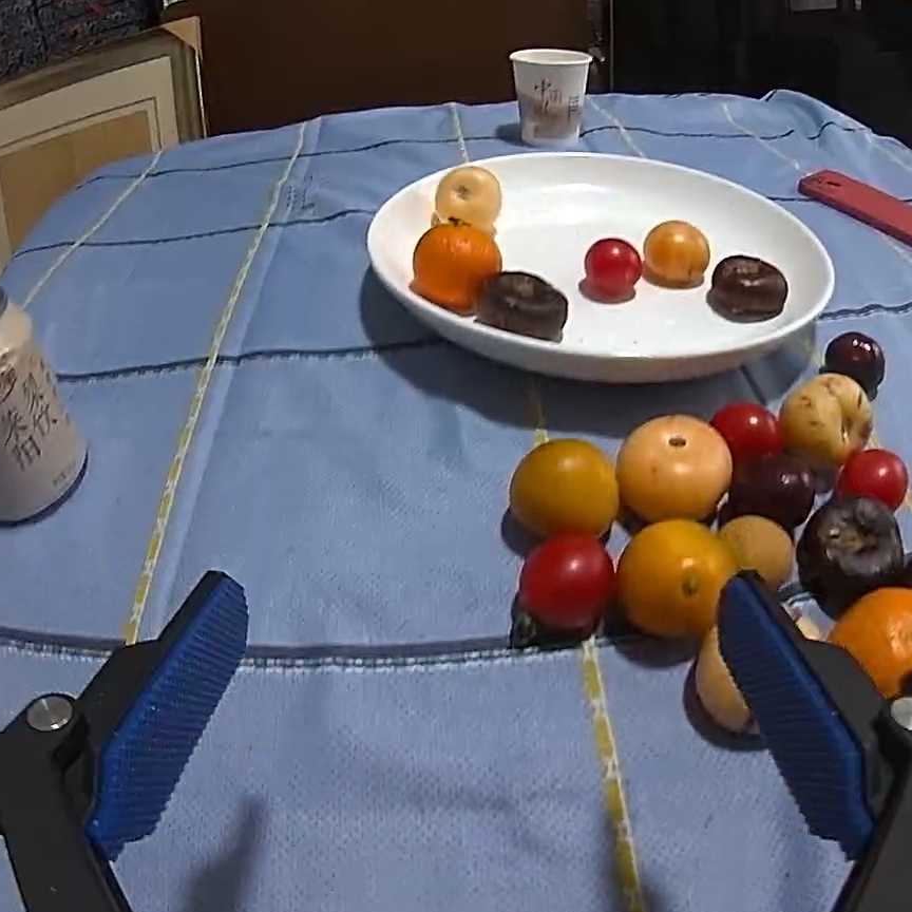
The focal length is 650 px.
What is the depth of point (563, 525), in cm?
20.8
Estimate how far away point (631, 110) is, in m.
0.62
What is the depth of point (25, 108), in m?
1.02
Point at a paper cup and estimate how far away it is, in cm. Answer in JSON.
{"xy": [551, 80], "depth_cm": 50.1}
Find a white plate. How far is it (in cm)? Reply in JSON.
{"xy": [569, 200], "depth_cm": 42.3}
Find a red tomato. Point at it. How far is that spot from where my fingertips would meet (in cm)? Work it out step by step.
Where the fingertips would meet: at (479, 577), depth ≈ 13.1 cm
Red tomato: at (569, 571), depth ≈ 18.9 cm
Ahead = object depth − fingertip depth = 18.9 − 13.1 = 5.8 cm
Right of the fingertips ≈ 2.7 cm
Down from the fingertips ≈ 1.4 cm
Straight-line distance = √(ahead² + right² + down²) = √(5.8² + 2.7² + 1.4²) = 6.5 cm
